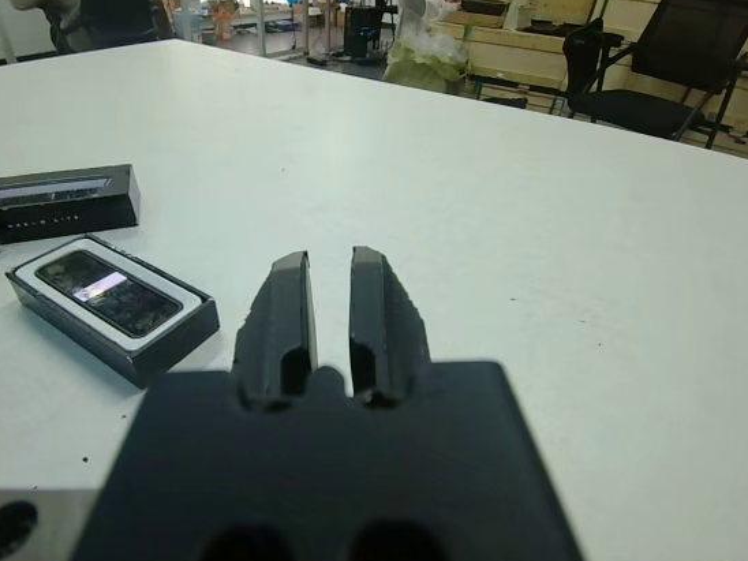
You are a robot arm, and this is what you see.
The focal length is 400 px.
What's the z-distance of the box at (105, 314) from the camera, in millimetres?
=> 193 millimetres.
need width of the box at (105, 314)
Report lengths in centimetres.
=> 5.2 centimetres.
